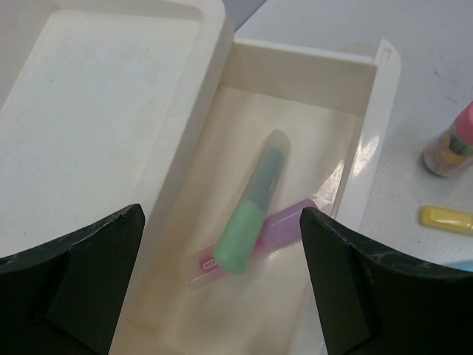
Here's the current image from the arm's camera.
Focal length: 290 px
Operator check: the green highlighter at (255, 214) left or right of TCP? It's right for the green highlighter at (255, 214).
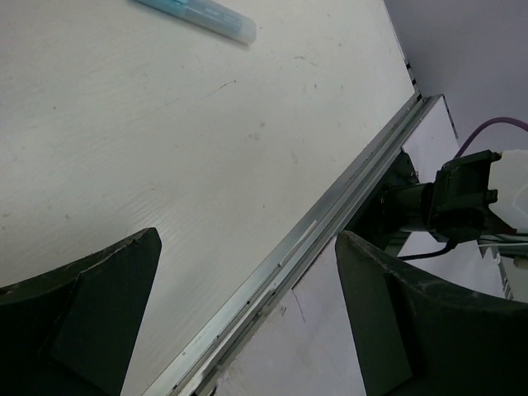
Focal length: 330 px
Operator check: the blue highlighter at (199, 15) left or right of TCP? It's left for the blue highlighter at (199, 15).
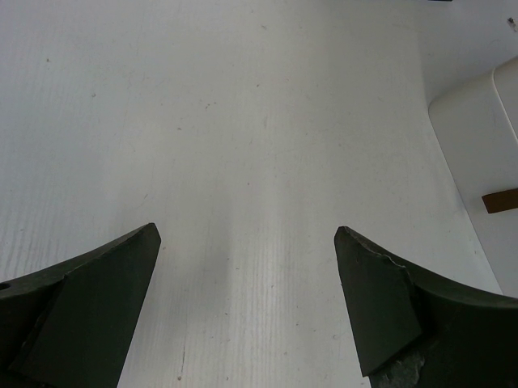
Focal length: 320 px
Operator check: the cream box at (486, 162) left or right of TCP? It's right for the cream box at (486, 162).
